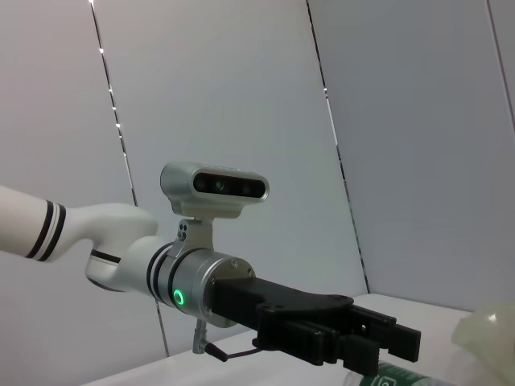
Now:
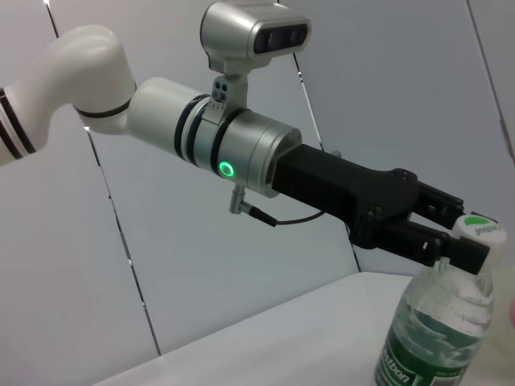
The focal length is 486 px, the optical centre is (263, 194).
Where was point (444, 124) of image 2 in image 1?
[464, 157]
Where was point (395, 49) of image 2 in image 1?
[422, 81]
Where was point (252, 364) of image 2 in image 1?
[258, 373]
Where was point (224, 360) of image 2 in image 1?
[231, 367]
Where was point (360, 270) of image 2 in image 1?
[368, 291]
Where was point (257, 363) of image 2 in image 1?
[264, 372]
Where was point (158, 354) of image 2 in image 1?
[167, 355]
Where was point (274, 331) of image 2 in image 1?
hidden
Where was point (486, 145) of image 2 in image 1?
[504, 182]
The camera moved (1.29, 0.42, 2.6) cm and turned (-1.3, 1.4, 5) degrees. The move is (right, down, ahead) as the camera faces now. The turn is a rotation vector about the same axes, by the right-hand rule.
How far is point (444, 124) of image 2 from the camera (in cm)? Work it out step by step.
Same point in image 1: (464, 157)
Lens distortion: small
Without the rotation = (464, 157) rotated by (1.3, -1.4, -5) degrees = (446, 130)
Disparity in y = 130 − 124 = 6 px, too small to triangulate
Estimated depth ≈ 65.9 cm
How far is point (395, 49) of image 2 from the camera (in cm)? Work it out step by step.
Same point in image 1: (422, 81)
Lens distortion: small
Without the rotation = (422, 81) rotated by (1.3, -1.4, -5) degrees = (399, 57)
Disparity in y = 57 − 49 = 8 px, too small to triangulate
Estimated depth ≈ 70.0 cm
